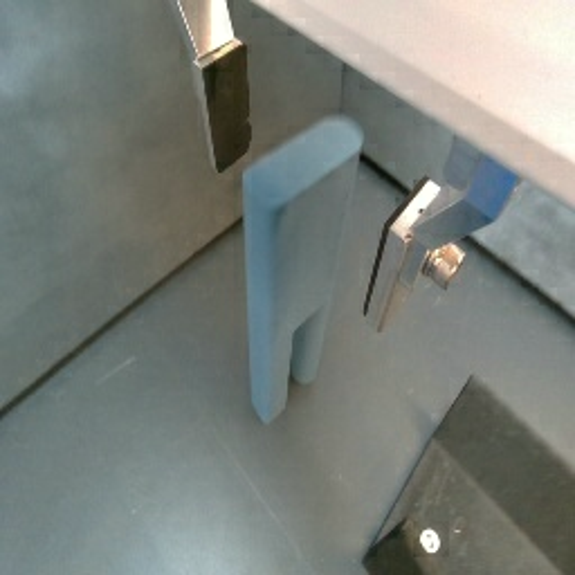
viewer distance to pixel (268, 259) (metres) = 0.14
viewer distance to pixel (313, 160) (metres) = 0.13
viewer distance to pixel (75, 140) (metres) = 0.25
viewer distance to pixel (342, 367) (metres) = 0.26
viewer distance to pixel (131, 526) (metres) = 0.21
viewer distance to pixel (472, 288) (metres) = 0.30
